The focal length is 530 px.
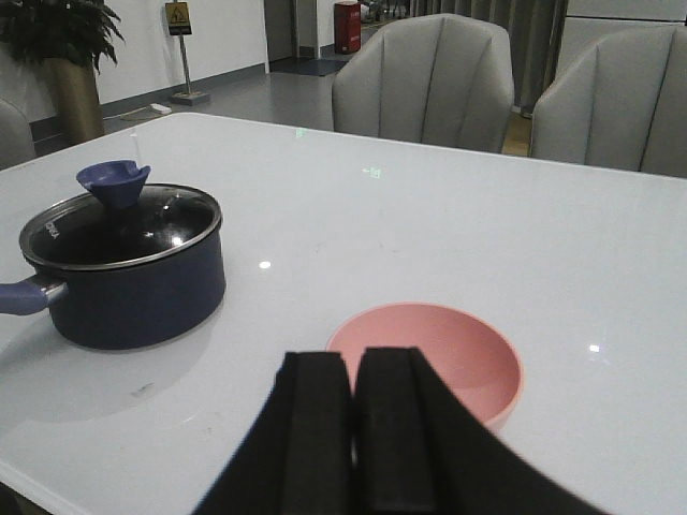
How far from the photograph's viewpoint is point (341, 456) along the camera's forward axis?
8.1 centimetres

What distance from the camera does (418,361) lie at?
0.106 meters

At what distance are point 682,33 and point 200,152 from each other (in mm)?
1043

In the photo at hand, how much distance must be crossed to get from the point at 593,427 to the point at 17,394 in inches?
17.37

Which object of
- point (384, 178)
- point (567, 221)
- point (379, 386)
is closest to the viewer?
point (379, 386)

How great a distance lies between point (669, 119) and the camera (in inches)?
45.45

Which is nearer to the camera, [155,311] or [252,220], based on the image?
[155,311]

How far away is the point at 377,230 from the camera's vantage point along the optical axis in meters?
0.671

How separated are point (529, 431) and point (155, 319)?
0.311m

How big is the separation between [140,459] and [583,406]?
32.6 centimetres

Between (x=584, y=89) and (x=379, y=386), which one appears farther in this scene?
(x=584, y=89)

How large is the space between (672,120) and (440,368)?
1.042m

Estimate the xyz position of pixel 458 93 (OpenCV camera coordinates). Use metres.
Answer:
(0.303, -0.388, 1.361)

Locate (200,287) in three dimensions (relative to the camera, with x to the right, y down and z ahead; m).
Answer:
(-0.126, 0.038, 0.477)

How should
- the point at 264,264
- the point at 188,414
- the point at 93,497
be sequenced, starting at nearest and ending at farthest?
the point at 93,497
the point at 188,414
the point at 264,264

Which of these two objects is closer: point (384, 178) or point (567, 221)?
point (567, 221)

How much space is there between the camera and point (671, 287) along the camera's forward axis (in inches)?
21.75

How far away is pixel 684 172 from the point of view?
1146 mm

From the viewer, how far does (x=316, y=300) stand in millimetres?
532

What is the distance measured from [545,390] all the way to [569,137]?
3.054ft

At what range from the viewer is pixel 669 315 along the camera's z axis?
0.508 m

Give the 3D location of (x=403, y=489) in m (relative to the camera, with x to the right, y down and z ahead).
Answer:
(0.009, 0.035, 0.077)

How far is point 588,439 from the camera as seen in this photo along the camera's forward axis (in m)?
0.378
